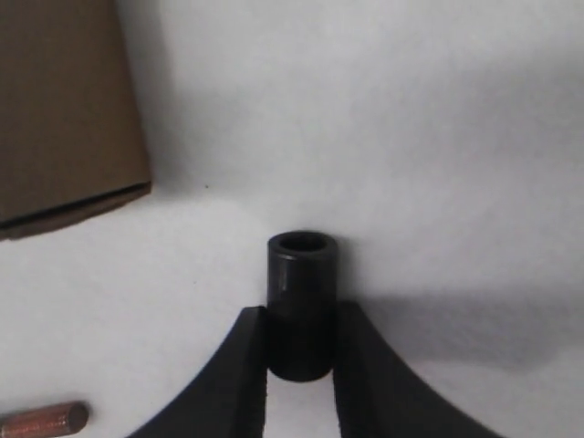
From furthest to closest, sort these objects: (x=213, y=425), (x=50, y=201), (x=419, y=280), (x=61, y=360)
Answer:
(x=61, y=360) > (x=419, y=280) > (x=50, y=201) > (x=213, y=425)

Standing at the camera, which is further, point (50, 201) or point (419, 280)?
point (419, 280)

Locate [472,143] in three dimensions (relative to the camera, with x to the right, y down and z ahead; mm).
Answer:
(42, -14, 108)

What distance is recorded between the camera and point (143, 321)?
0.147m

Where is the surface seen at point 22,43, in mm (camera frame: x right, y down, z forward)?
(-55, -31, 90)

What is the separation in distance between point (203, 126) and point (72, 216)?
44 mm

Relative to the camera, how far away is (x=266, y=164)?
0.124 meters

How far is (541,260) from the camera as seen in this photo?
0.359 ft

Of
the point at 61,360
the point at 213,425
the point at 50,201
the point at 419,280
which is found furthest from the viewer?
the point at 61,360

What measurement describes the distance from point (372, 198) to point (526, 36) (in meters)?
0.051

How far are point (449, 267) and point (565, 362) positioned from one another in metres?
0.036

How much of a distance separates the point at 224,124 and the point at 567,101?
84 millimetres

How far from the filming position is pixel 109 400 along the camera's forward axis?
0.158 metres

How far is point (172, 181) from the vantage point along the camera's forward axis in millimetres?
133

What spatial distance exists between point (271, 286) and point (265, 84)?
53 millimetres

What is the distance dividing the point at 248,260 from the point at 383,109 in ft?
0.189

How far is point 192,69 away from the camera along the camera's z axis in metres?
0.124

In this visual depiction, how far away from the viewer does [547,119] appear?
0.103 meters

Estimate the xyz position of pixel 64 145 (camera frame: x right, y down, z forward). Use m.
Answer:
(-0.050, -0.012, 0.097)

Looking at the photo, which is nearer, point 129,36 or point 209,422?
point 209,422

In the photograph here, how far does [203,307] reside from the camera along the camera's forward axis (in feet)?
0.458

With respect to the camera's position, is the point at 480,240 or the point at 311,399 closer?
the point at 480,240

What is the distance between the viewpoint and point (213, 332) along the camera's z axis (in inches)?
5.53
